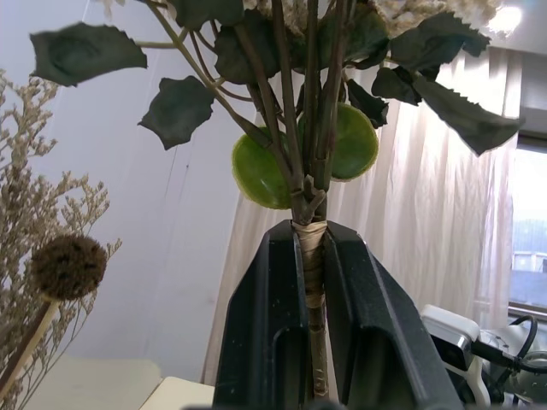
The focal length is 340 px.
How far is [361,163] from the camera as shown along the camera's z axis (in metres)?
0.106

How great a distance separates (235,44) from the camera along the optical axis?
0.096 m

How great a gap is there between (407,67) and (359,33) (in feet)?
0.061

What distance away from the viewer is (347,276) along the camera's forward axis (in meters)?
0.071

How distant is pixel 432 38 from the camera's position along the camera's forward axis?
3.86 inches

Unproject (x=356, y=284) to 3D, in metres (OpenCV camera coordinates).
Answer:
(0.017, 0.016, 0.069)

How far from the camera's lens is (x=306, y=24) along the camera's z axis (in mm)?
94

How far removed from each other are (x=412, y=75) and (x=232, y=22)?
5.7cm

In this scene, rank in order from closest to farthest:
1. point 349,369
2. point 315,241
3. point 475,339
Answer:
point 349,369 → point 315,241 → point 475,339

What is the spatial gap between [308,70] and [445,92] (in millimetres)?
45

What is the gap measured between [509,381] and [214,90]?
36.3cm

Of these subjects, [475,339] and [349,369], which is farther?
[475,339]

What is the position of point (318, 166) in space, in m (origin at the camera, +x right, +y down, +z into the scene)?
(0.012, -0.011, 0.093)

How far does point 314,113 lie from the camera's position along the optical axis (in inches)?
3.60

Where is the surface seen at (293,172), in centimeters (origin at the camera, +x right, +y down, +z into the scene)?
(0.5, -0.9, 9.3)

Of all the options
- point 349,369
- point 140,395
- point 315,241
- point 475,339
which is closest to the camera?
point 349,369

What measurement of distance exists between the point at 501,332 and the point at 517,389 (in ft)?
0.173

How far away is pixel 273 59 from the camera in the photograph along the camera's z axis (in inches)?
3.74

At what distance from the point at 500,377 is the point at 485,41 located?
0.317m

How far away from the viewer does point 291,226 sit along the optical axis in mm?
94

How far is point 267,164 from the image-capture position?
10.2cm

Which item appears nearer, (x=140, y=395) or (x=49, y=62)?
(x=49, y=62)

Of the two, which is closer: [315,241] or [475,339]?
[315,241]
